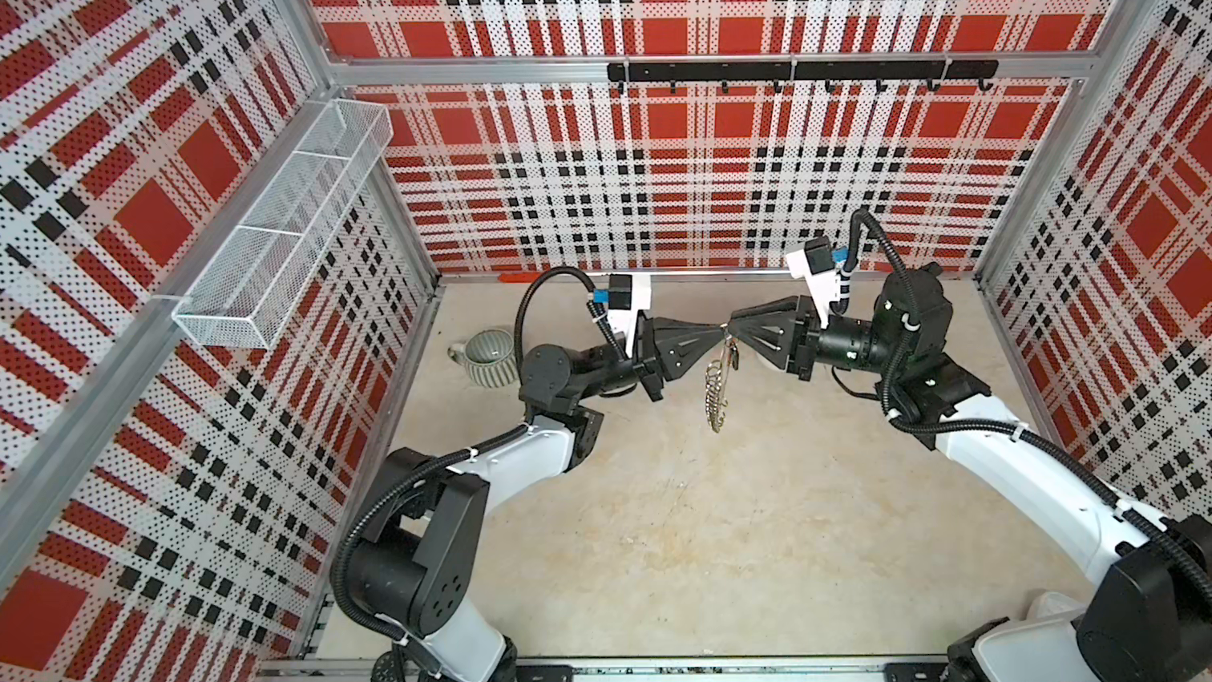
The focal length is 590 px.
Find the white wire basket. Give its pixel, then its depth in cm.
(347, 143), 91.9 cm
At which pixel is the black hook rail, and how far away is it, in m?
(724, 74), 0.910 m
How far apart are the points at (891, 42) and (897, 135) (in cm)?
18.0
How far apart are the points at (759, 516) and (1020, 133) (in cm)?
80.6
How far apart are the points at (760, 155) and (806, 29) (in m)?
0.237
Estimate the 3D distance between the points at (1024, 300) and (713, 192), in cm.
64.7
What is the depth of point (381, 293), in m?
1.124
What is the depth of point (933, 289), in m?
0.582
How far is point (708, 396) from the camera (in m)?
0.716
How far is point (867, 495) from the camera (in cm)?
93.4
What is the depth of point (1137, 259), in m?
0.867
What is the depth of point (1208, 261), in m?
0.747
